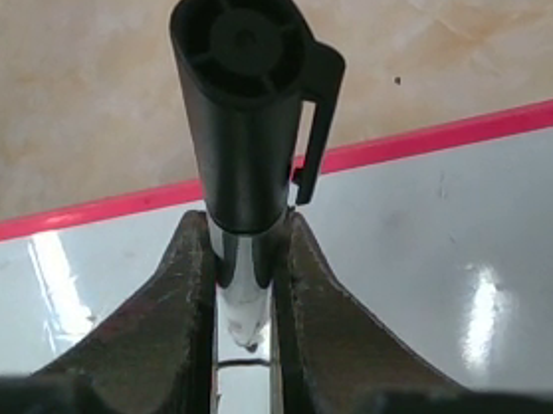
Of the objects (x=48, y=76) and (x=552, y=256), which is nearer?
(x=552, y=256)

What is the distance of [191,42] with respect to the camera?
0.069 m

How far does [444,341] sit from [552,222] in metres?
0.043

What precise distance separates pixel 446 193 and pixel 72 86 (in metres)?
0.384

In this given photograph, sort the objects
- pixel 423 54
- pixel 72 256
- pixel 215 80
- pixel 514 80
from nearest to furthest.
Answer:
pixel 215 80 < pixel 72 256 < pixel 514 80 < pixel 423 54

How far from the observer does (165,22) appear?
1.651 feet

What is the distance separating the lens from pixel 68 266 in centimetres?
23.9

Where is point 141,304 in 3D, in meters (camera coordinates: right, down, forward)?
(-0.017, 0.012, 0.103)

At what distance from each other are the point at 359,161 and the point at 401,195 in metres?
0.014

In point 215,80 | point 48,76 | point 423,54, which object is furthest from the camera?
point 48,76

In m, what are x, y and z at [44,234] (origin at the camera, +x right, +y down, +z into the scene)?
(-0.071, 0.008, 0.241)

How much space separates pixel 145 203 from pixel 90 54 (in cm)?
33.2

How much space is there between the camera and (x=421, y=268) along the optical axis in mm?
210

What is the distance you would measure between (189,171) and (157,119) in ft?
0.157

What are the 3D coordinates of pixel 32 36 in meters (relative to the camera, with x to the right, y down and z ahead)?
(-0.183, -0.128, 0.570)

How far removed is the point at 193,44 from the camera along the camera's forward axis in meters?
0.069

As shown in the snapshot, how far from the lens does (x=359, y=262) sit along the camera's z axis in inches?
8.34

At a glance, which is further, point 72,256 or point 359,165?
point 72,256

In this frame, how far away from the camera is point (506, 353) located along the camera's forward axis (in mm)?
214

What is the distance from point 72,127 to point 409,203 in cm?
35.9

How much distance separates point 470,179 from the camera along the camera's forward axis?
0.201 metres

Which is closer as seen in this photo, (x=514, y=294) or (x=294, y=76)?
(x=294, y=76)

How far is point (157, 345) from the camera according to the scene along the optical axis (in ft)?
0.292
